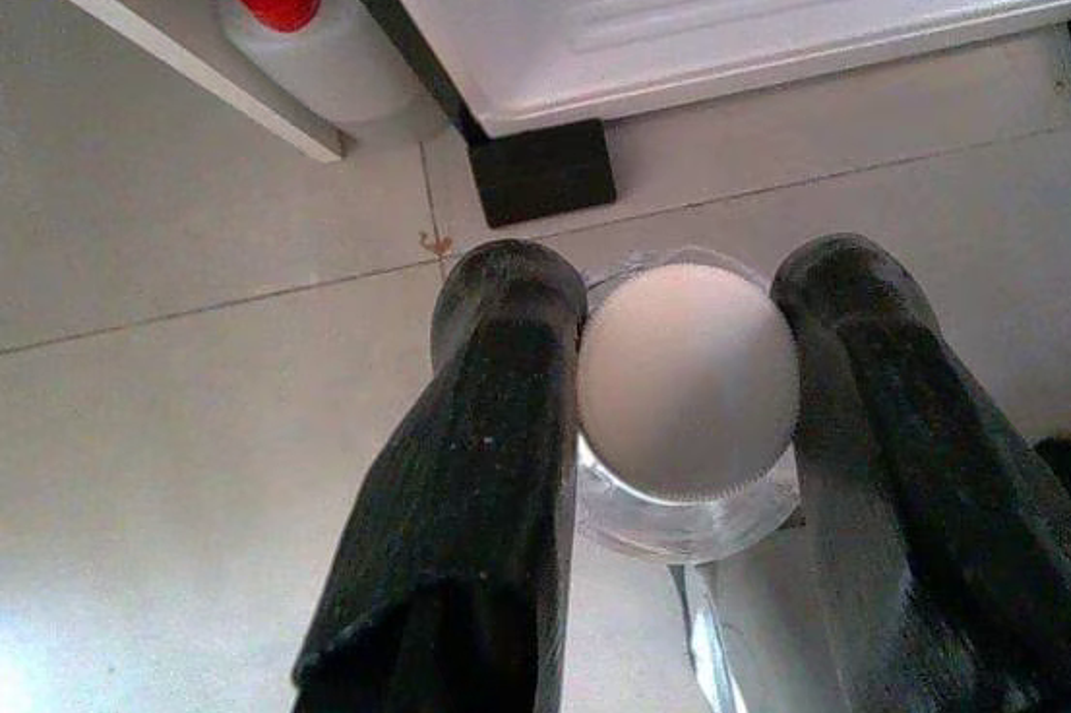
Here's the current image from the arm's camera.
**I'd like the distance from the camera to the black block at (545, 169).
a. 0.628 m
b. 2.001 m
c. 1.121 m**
a. 0.628 m

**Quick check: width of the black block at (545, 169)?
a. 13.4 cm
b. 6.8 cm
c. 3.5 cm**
b. 6.8 cm

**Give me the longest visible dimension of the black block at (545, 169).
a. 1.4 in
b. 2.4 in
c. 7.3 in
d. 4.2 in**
d. 4.2 in

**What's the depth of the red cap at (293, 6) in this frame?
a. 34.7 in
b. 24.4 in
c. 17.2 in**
c. 17.2 in

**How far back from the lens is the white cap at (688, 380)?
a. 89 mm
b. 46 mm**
a. 89 mm

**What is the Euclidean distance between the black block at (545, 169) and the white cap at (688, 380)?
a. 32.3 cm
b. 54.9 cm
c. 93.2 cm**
b. 54.9 cm

